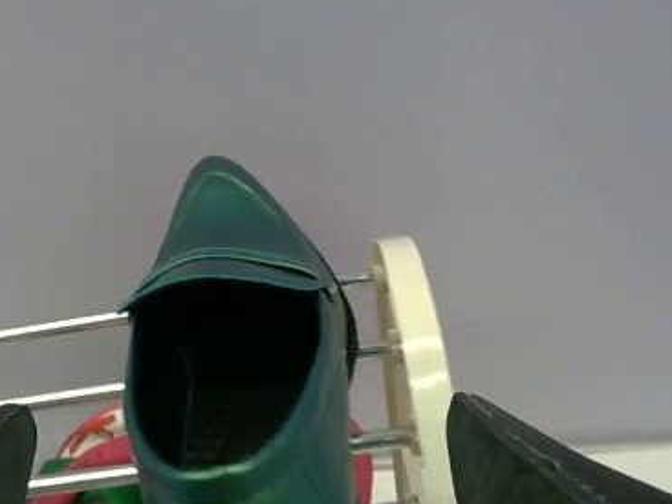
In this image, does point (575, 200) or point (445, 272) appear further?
point (445, 272)

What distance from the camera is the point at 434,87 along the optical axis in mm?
472

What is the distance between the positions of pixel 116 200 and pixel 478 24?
27.1 centimetres

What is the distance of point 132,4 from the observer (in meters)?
0.433

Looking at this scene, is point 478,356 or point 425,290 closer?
point 425,290

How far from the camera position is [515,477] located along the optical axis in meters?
0.110

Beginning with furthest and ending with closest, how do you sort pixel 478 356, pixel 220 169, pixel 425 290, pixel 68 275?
1. pixel 478 356
2. pixel 68 275
3. pixel 220 169
4. pixel 425 290

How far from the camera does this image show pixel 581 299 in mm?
594

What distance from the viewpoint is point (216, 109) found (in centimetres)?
47.6

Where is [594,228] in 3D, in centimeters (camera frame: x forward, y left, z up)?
(54.7, -18.5, 1.6)

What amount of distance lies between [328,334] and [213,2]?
0.802 feet

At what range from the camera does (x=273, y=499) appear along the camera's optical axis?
0.733 ft

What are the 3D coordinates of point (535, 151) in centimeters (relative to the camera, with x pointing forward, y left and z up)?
(50.4, -13.1, 6.6)

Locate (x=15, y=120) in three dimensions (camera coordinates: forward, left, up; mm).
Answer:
(476, 215, 89)

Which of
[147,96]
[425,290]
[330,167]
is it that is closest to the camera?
[425,290]

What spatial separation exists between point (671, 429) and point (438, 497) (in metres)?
0.515

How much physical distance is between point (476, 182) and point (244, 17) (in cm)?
19.4

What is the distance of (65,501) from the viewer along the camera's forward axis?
0.424 metres

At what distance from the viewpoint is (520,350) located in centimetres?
63.3

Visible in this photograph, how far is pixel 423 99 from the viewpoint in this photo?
47.7cm

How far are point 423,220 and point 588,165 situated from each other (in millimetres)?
115

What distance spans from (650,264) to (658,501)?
20.34 inches
